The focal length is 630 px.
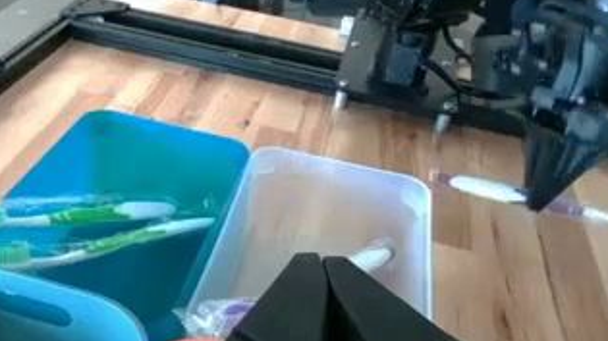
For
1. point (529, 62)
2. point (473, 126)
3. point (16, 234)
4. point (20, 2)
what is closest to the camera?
point (16, 234)

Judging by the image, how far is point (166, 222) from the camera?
432 mm

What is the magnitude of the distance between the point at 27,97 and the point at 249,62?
231 mm

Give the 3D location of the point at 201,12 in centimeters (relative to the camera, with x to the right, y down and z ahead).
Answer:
(-13.0, -19.9, 78.7)

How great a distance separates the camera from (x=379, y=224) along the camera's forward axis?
18.25 inches

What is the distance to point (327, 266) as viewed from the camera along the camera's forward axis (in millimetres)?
100

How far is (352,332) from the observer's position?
0.079 metres

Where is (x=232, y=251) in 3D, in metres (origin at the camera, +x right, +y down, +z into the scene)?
(-0.046, 0.052, 0.399)

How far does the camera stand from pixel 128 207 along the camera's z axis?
420mm

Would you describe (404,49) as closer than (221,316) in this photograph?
No

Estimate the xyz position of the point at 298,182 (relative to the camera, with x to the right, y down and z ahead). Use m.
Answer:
(-0.005, 0.009, 0.460)

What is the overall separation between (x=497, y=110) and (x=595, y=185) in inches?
4.67

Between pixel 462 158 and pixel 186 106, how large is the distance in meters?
0.272

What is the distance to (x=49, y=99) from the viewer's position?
0.578 meters

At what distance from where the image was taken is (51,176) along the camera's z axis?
0.409 metres

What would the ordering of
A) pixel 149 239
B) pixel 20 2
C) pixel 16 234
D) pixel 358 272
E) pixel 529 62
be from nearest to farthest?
pixel 358 272
pixel 16 234
pixel 149 239
pixel 529 62
pixel 20 2

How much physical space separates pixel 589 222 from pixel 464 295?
0.172 metres

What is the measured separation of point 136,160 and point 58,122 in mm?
129

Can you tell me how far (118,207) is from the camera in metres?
0.413

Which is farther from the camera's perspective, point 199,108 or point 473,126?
point 473,126

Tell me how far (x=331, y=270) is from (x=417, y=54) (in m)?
0.565

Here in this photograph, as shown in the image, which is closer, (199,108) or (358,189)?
(358,189)

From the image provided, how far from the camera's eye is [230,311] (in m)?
0.315
